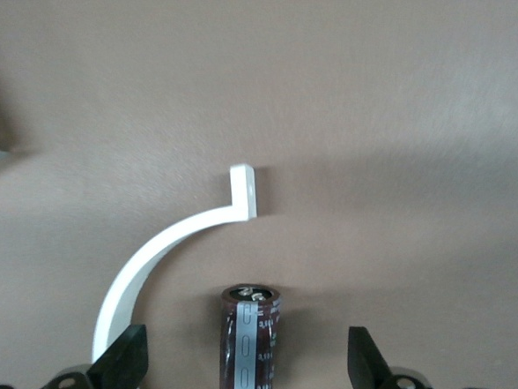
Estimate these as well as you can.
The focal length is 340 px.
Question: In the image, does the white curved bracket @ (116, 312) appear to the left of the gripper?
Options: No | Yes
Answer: Yes

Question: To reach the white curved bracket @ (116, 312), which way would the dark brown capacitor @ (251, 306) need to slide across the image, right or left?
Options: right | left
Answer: left

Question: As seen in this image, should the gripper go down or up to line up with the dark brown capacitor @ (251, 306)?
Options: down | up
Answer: up

